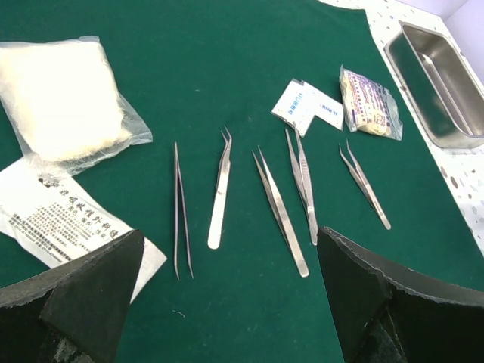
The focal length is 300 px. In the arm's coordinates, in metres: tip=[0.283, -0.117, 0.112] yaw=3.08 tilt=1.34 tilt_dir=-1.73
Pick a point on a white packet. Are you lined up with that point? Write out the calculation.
White packet: pixel (71, 119)
Where the gripper would land if it went straight down: (185, 269)
Error right in the picture ≈ -0.103 m
Error up in the picture ≈ 0.101 m
Picture right, in the arm's axes = (cos(yaw), sin(yaw)) = (cos(3.08), sin(3.08)) = (-0.998, 0.062)
Picture up, in the arm's axes = (-sin(yaw), cos(yaw)) = (-0.062, -0.998)
Move = error right × picture right + error up × picture up = -0.103 × (-0.998, 0.062) + 0.101 × (-0.062, -0.998) = (0.097, -0.107) m
Target = tip + move = (0.283, -0.117) + (0.097, -0.107) = (0.380, -0.224) m
Length of the move = √(0.097² + (-0.107)²) = 0.144 m
Lined up (within 0.02 m)? 0.144 ≥ 0.02, so no
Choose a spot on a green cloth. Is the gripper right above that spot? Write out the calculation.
Green cloth: pixel (200, 67)
Where the gripper would land if it went straight down: (185, 269)
Error right in the picture ≈ -0.004 m
Error up in the picture ≈ 0.217 m
Picture right, in the arm's axes = (cos(yaw), sin(yaw)) = (cos(3.08), sin(3.08)) = (-0.998, 0.062)
Picture up, in the arm's axes = (-sin(yaw), cos(yaw)) = (-0.062, -0.998)
Move = error right × picture right + error up × picture up = -0.004 × (-0.998, 0.062) + 0.217 × (-0.062, -0.998) = (-0.009, -0.217) m
Target = tip + move = (0.283, -0.117) + (-0.009, -0.217) = (0.274, -0.334) m
Length of the move = √((-0.009)² + (-0.217)²) = 0.217 m
Lined up (within 0.02 m)? 0.217 ≥ 0.02, so no
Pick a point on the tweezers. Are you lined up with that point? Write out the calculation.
Tweezers: pixel (273, 193)
Where the gripper would land if it went straight down: (185, 269)
Error right in the picture ≈ 0.078 m
Error up in the picture ≈ 0.079 m
Picture right, in the arm's axes = (cos(yaw), sin(yaw)) = (cos(3.08), sin(3.08)) = (-0.998, 0.062)
Picture up, in the arm's axes = (-sin(yaw), cos(yaw)) = (-0.062, -0.998)
Move = error right × picture right + error up × picture up = 0.078 × (-0.998, 0.062) + 0.079 × (-0.062, -0.998) = (-0.083, -0.074) m
Target = tip + move = (0.283, -0.117) + (-0.083, -0.074) = (0.200, -0.191) m
Length of the move = √((-0.083)² + (-0.074)²) = 0.111 m
Lined up (within 0.02 m)? 0.111 ≥ 0.02, so no
